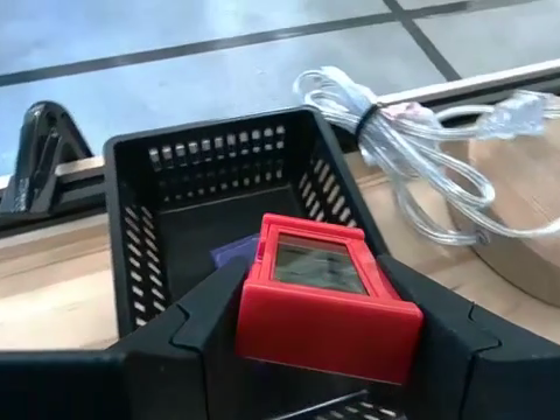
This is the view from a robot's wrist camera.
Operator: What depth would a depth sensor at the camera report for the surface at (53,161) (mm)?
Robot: 210mm
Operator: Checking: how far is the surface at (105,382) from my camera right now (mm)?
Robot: 34mm
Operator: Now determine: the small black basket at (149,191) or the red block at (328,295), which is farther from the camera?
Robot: the small black basket
